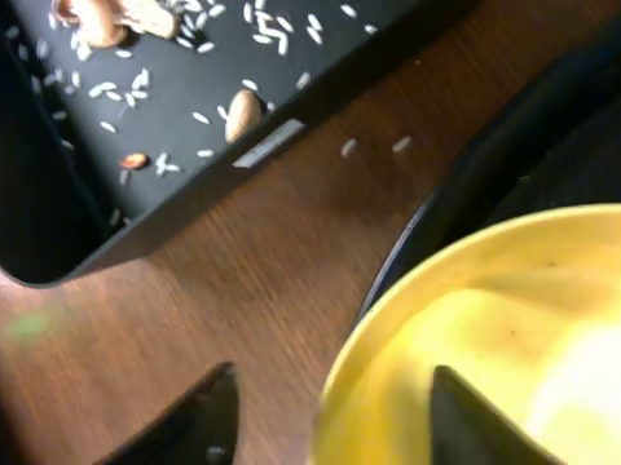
closer to camera (the point at (210,60) vs the point at (484,155)): point at (484,155)
measured depth of the yellow bowl seen at (563,337) (metres): 0.115
the point at (432,346)/the point at (342,273) closer to camera: point at (432,346)
lens-to-point at (145,262) distance (metres): 0.167
the point at (430,220) distance from lens (metres): 0.113
